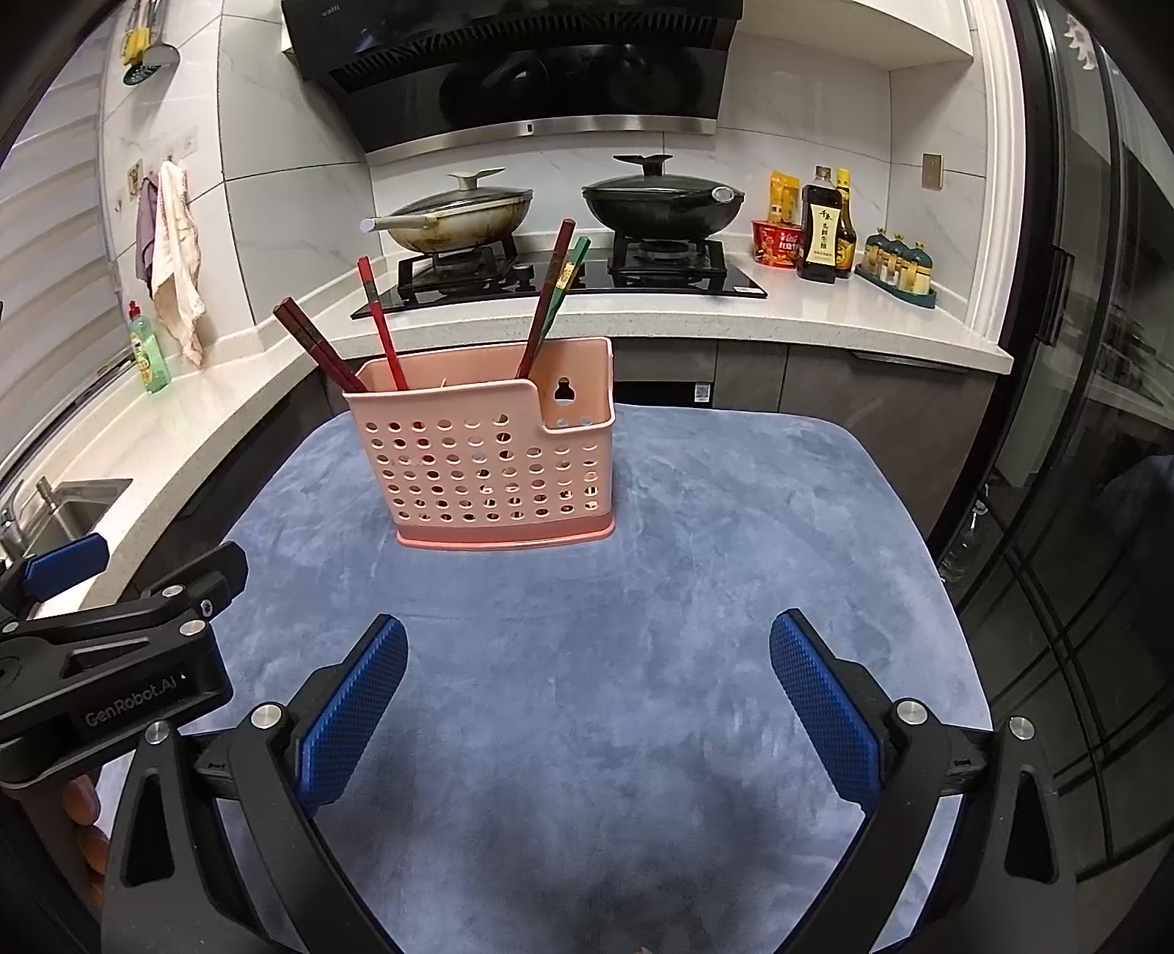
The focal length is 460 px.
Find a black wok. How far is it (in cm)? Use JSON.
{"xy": [654, 203], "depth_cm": 66.5}
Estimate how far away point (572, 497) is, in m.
0.338
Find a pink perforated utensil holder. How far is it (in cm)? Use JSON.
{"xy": [483, 459], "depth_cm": 30.7}
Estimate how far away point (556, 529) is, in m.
0.356
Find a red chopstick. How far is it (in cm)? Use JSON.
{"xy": [365, 263], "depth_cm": 27.2}
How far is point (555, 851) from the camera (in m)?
0.186
